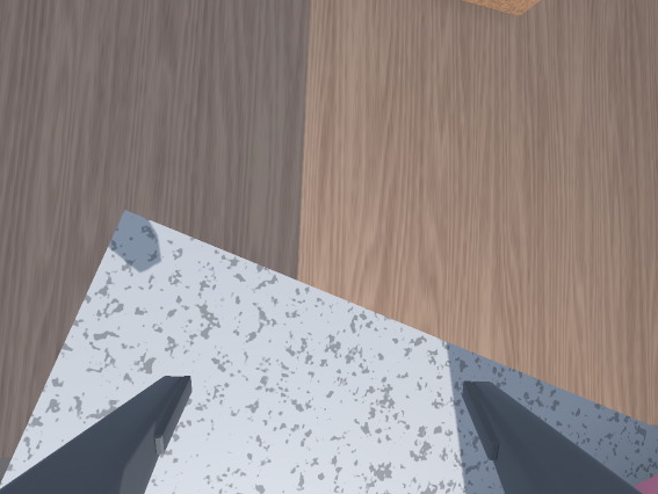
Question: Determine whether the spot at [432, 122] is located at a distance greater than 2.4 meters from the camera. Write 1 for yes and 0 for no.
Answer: 0

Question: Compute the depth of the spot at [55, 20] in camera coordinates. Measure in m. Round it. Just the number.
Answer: 1.0

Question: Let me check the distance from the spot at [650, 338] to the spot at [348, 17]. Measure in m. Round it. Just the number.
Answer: 1.2

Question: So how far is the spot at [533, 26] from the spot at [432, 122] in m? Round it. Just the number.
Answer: 0.5

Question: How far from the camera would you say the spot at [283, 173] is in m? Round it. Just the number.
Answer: 1.2

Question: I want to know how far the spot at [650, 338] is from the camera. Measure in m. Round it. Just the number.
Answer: 1.5

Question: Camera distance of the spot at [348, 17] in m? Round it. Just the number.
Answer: 1.3

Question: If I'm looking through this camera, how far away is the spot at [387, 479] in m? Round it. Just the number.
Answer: 0.2

